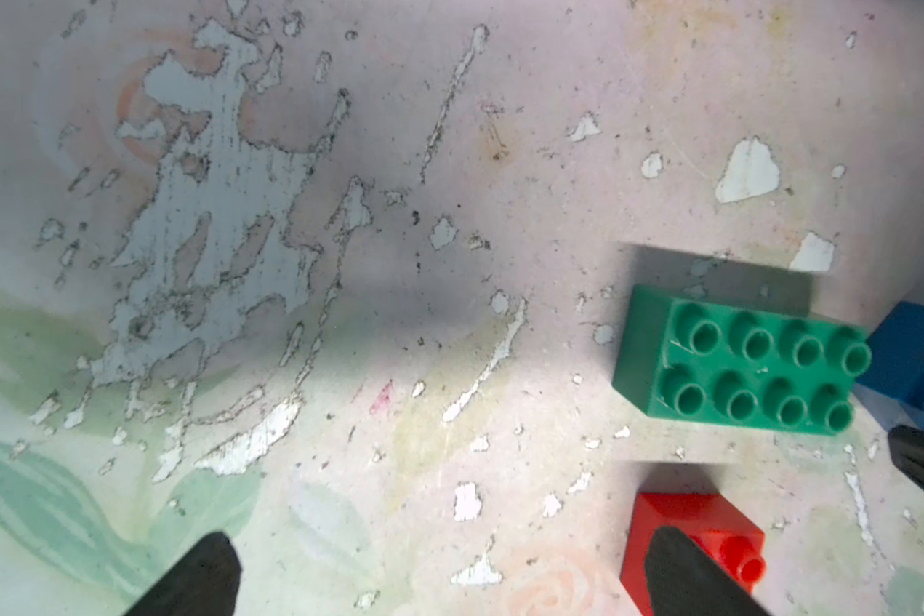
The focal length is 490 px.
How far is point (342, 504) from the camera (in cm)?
14.2
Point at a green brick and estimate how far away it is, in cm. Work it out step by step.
Location: (710, 364)
Edge pixels: (620, 346), (849, 390)
Size in the image = sqrt((849 - 620)**2 + (390 - 346)**2) = 233 px
True size ~ 6.5 cm
Distance from the camera = focal length * true size / size in the image = 490 * 6.5 / 233 = 13.7 cm
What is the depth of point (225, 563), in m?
0.087
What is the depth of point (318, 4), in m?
0.120
